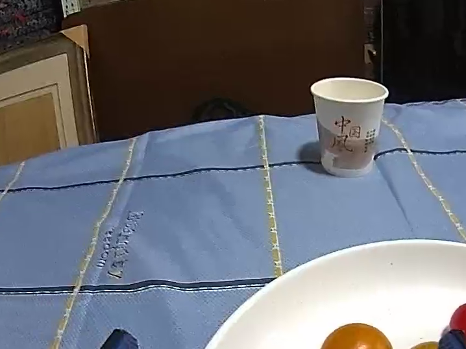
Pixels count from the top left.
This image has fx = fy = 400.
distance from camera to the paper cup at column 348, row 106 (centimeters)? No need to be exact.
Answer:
The paper cup at column 348, row 106 is at a depth of 34 cm.
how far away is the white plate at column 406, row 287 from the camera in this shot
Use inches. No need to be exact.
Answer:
The white plate at column 406, row 287 is at a depth of 10 in.
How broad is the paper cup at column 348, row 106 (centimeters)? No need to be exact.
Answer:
The breadth of the paper cup at column 348, row 106 is about 6 cm.
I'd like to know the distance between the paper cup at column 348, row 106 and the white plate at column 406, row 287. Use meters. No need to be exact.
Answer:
The vector from the paper cup at column 348, row 106 to the white plate at column 406, row 287 has a length of 0.17 m.
